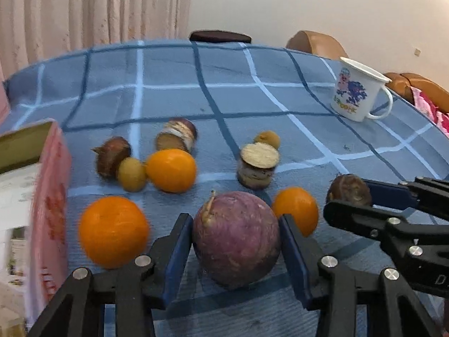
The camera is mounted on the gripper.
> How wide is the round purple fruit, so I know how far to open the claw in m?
Around 0.042 meters
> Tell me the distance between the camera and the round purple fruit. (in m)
Around 0.091 meters
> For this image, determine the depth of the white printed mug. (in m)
Around 0.311 meters
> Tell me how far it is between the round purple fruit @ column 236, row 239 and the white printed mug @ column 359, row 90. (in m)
Around 0.340 meters
